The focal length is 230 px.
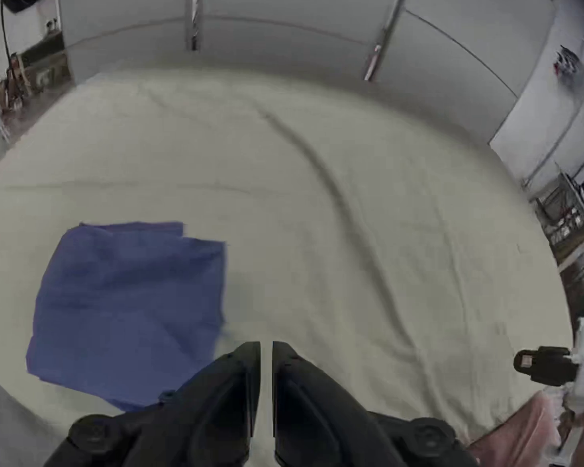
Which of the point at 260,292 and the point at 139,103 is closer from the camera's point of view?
the point at 260,292

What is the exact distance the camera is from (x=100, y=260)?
18.6 centimetres

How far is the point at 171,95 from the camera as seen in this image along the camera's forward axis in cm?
41.6

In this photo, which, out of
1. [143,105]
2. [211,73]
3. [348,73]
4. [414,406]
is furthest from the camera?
[348,73]

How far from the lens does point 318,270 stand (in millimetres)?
267

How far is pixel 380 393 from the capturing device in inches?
8.03

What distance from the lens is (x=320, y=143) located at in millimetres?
409

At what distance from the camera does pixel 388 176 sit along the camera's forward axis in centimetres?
40.9

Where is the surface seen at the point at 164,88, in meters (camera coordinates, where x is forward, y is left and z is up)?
(0.433, 0.307, 0.373)

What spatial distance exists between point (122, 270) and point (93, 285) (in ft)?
0.136

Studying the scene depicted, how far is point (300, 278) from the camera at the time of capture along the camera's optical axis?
0.257 meters

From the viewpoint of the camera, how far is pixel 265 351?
0.206m

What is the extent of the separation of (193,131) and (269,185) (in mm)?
184

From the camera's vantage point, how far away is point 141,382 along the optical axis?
15.0cm

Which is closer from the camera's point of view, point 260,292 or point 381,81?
point 260,292

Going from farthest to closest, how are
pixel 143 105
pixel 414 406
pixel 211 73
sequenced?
pixel 211 73
pixel 143 105
pixel 414 406

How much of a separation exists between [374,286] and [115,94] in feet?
2.363

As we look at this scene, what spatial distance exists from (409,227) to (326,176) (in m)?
0.164

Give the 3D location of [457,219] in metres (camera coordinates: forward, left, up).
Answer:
(0.409, -0.358, 0.034)

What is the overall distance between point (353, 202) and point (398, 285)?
0.462ft

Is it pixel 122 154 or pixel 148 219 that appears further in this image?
pixel 122 154

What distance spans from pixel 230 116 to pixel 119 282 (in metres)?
0.358

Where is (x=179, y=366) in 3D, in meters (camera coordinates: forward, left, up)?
(0.172, 0.105, -0.127)
